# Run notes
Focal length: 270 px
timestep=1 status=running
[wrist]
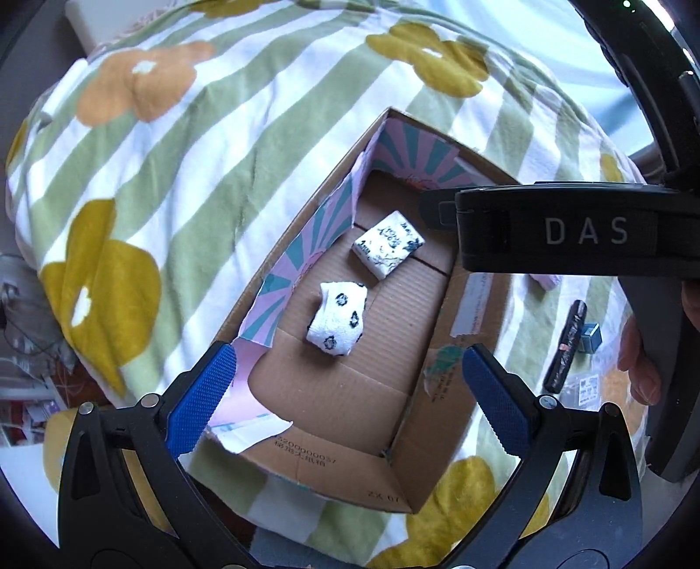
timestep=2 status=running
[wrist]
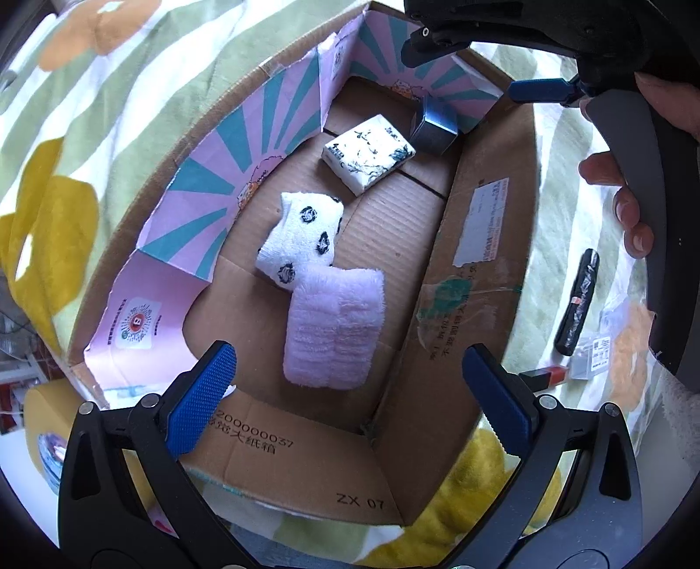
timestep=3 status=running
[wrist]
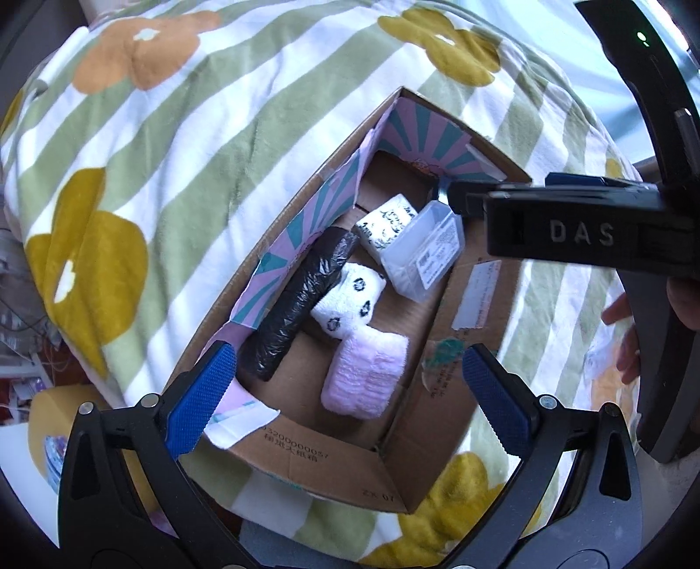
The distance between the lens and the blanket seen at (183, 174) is 0.239 metres.
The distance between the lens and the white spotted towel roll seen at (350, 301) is 0.216 metres.
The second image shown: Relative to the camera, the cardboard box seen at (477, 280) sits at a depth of 0.141 metres.
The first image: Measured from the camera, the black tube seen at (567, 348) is 0.283 metres away.
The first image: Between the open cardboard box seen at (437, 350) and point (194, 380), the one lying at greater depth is the open cardboard box seen at (437, 350).
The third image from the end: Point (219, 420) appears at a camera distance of 0.143 metres.
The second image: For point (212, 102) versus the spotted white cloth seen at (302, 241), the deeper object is point (212, 102).
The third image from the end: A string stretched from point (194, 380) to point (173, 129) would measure 0.363 metres.
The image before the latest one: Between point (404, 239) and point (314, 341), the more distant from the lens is point (404, 239).
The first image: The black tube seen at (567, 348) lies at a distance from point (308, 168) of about 0.433 metres.
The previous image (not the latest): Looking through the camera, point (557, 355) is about 0.244 metres away.
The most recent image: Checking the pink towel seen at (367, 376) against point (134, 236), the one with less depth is the pink towel seen at (367, 376).
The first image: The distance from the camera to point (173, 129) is 0.279 metres.
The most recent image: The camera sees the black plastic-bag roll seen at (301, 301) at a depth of 0.215 metres.
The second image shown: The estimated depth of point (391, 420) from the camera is 0.147 metres.
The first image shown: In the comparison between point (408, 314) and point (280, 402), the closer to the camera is point (280, 402).
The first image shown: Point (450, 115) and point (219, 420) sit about 0.477 metres from each other.
